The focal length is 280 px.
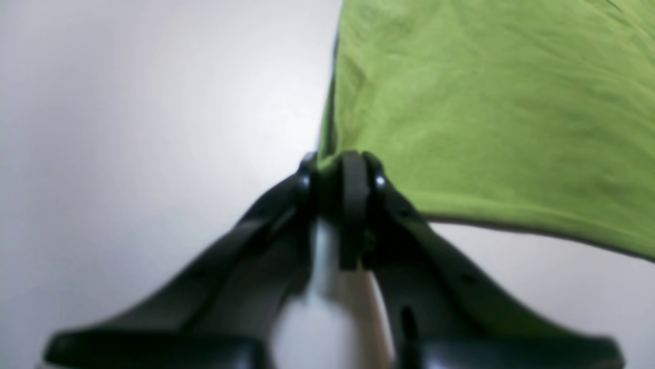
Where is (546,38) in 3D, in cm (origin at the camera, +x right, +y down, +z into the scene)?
(13.7, -9.5, 17.6)

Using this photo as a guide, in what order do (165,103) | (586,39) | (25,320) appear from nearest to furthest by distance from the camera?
(25,320) → (165,103) → (586,39)

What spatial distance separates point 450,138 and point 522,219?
0.174ft

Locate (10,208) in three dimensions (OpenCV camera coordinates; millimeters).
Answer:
(-125, 8, 105)

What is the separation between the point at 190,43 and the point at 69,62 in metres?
0.06

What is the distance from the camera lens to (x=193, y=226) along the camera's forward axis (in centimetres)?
11.4

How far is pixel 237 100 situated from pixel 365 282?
0.337 ft

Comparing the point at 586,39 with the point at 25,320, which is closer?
the point at 25,320

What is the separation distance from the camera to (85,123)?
0.12m

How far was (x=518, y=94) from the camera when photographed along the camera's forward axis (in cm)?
16.3

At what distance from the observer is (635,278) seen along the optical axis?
0.14m

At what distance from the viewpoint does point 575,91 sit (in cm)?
16.6

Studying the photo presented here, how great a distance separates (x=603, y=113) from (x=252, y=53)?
204 millimetres

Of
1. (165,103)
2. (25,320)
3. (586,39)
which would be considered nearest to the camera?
(25,320)

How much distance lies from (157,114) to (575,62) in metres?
0.24

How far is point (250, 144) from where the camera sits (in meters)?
0.13

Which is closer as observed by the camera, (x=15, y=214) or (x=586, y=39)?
(x=15, y=214)

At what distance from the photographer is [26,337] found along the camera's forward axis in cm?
9.4

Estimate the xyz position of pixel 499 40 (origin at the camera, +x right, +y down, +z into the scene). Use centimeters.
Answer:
(10.4, -9.2, 17.2)

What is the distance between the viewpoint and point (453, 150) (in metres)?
0.14

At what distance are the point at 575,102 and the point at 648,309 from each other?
115 mm

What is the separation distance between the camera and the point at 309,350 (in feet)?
0.35
